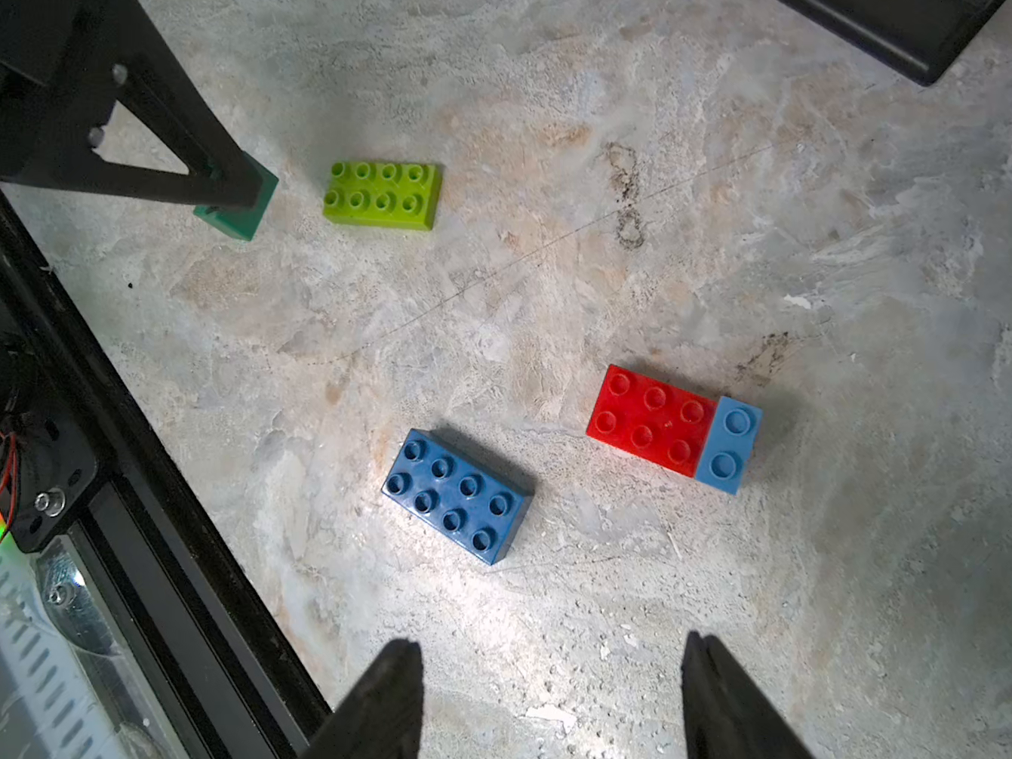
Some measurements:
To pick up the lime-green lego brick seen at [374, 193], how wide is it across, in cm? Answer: 3.2 cm
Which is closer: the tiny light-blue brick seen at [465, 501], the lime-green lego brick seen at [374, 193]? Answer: the tiny light-blue brick
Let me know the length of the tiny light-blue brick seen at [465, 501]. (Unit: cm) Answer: 6.3 cm
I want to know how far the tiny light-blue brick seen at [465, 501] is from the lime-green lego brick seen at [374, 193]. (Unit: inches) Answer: 6.3 in
